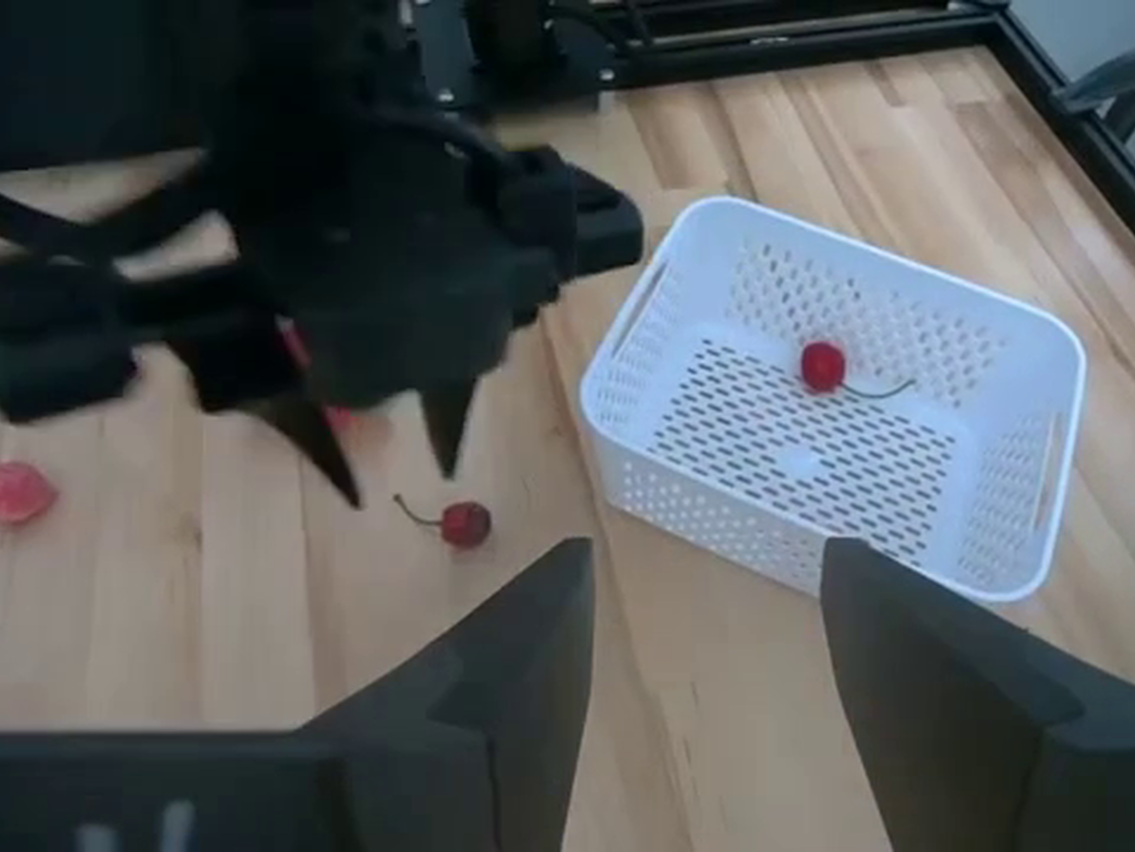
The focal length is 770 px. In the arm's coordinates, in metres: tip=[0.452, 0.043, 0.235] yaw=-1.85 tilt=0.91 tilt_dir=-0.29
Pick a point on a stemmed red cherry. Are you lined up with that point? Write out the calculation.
Stemmed red cherry: at (464, 521)
Going straight down, the gripper lands at: (667, 785)
Gap right in the image ≈ -0.093 m
Gap up in the image ≈ 0.109 m
Image right, in the arm's axes = (cos(yaw), sin(yaw)) = (cos(-1.85), sin(-1.85)) = (-0.276, -0.961)
Image up, in the arm's axes = (-sin(yaw), cos(yaw)) = (0.961, -0.276)
Move = gap right × image right + gap up × image up = -0.093 × (-0.276, -0.961) + 0.109 × (0.961, -0.276) = (0.130, 0.059) m
New position = tip + move = (0.452, 0.043) + (0.130, 0.059) = (0.582, 0.102) m
Length of the move = √(0.130² + 0.059²) = 0.143 m
Lined up (within 0.02 m)? 0.143 ≥ 0.02, so no
